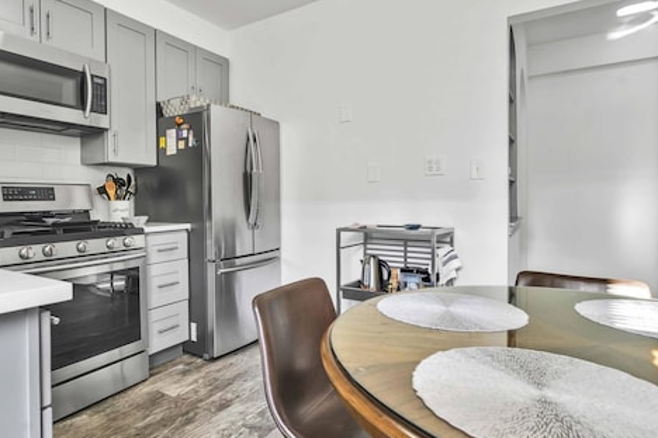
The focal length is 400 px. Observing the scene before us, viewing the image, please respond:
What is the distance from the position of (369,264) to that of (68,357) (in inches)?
70.9

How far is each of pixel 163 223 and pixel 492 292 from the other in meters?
2.25

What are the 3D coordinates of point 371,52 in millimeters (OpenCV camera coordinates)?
(305, -1245, 2999)

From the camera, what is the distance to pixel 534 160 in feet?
14.8

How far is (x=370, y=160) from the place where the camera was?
3.03 m

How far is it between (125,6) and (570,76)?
165 inches

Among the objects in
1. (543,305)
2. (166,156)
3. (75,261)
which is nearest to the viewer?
(543,305)

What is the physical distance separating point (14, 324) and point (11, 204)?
186 centimetres

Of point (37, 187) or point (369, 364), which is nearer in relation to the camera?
point (369, 364)

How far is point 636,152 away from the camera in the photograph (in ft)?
13.3

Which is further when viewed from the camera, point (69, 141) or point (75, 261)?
point (69, 141)

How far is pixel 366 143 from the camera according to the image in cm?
304

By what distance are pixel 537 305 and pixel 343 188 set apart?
6.47 feet

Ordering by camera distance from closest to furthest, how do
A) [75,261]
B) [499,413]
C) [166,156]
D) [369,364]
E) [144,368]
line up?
[499,413], [369,364], [75,261], [144,368], [166,156]

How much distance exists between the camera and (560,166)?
4364 millimetres

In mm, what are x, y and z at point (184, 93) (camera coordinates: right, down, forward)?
(-1190, -1032, 3147)

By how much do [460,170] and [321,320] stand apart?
1684mm

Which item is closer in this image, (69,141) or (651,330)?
(651,330)

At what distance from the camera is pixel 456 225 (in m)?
2.73

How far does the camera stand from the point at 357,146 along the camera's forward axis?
10.1 feet

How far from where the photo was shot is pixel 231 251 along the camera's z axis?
2.85 m

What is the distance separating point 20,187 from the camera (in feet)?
7.41

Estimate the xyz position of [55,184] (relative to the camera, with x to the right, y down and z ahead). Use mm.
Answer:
(-1811, -228, 2466)
